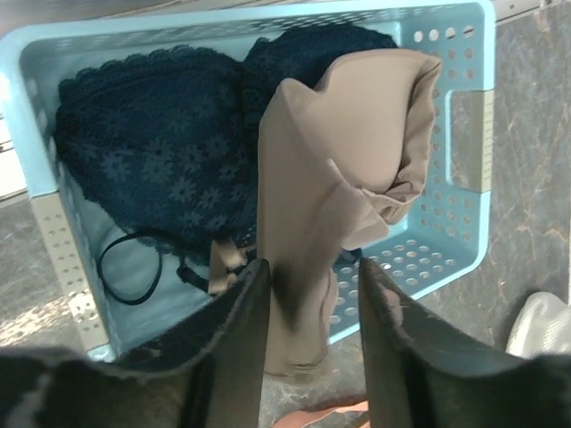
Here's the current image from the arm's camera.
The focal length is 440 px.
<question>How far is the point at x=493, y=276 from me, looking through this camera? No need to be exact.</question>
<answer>From where the picture was taken, the point at x=493, y=276 is about 52 centimeters away.</answer>
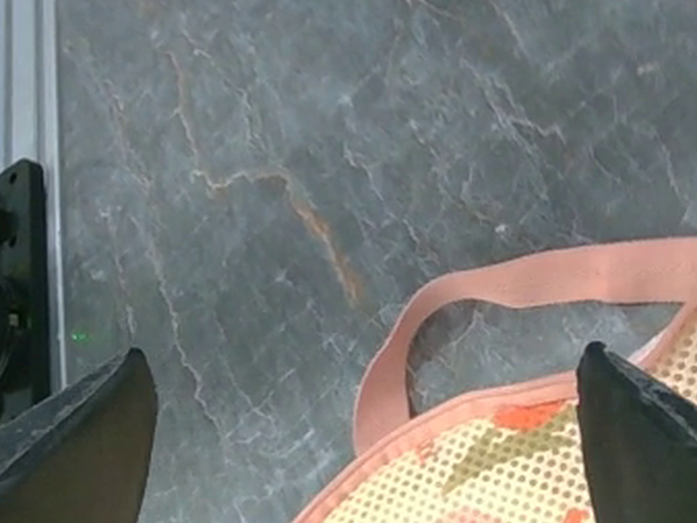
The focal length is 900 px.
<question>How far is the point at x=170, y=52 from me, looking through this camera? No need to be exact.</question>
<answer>From where the picture was taken, the point at x=170, y=52 is about 46 centimeters away.</answer>
